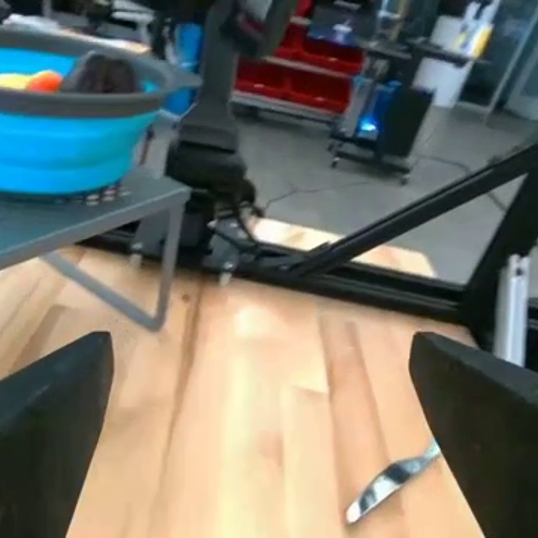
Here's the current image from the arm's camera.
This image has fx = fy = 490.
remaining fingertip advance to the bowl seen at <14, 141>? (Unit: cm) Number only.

19.0

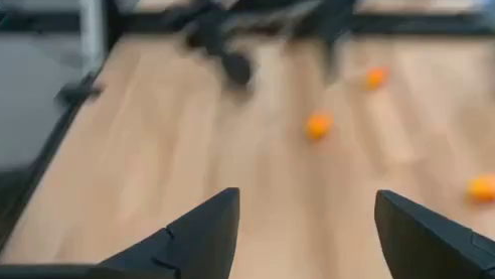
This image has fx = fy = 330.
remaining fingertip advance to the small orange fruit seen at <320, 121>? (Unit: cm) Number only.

32.5

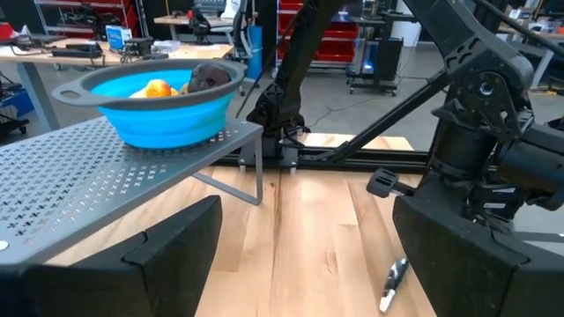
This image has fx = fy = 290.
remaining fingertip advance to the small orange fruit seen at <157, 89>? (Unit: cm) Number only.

26.5

